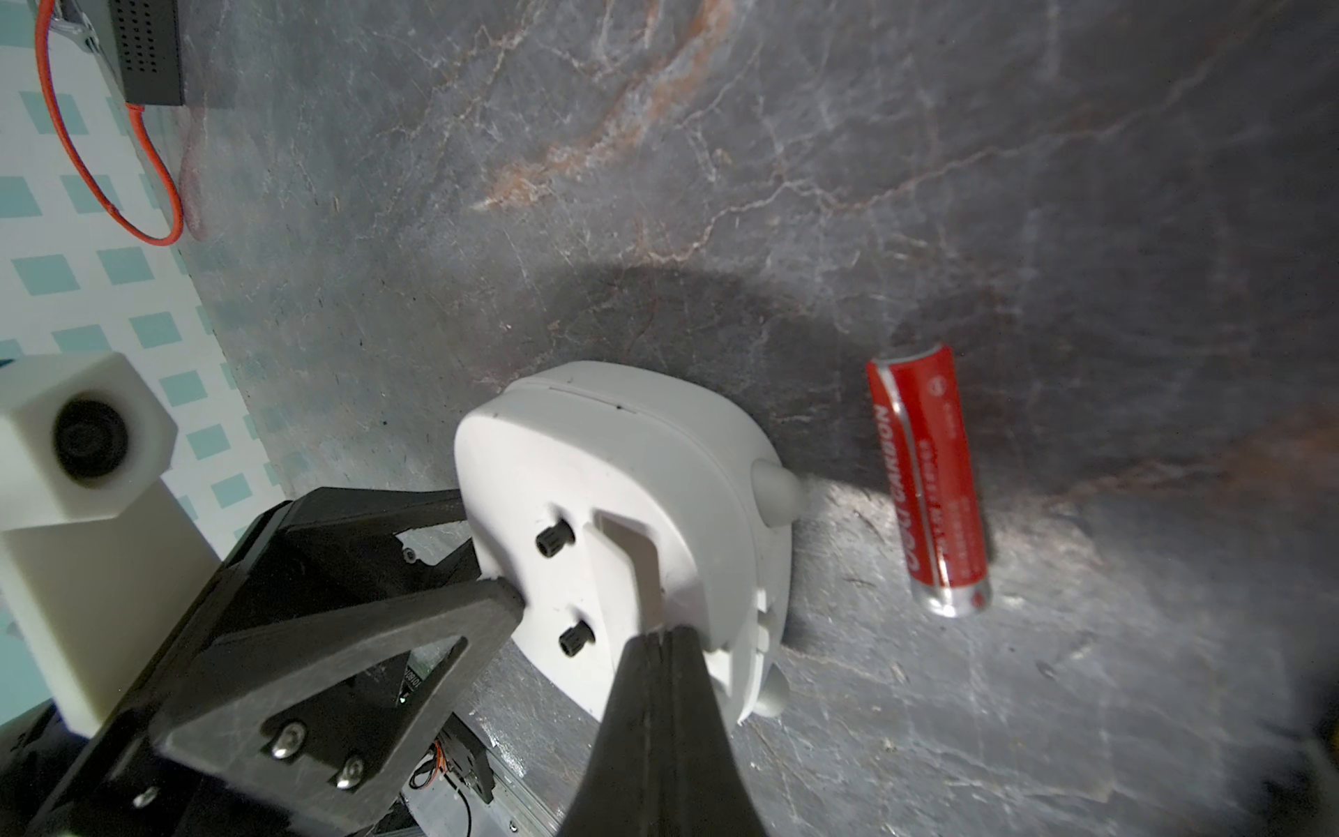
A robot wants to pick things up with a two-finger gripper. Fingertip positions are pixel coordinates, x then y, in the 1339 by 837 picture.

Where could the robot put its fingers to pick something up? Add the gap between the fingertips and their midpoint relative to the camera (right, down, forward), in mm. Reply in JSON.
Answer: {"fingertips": [[841, 471], [1057, 469]], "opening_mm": 36, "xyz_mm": [53, 12, 90]}

